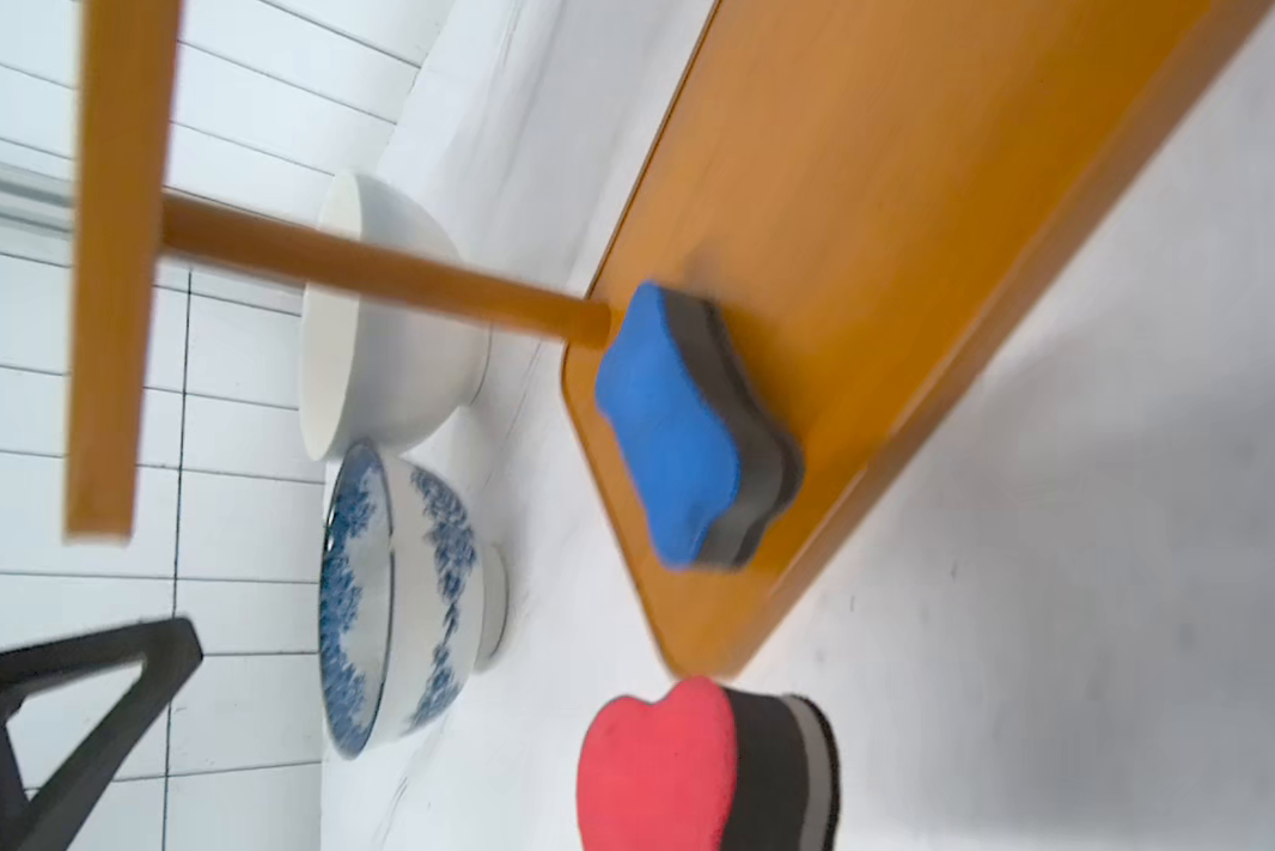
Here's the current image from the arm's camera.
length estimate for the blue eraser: 72 mm
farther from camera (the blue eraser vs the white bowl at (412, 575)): The white bowl
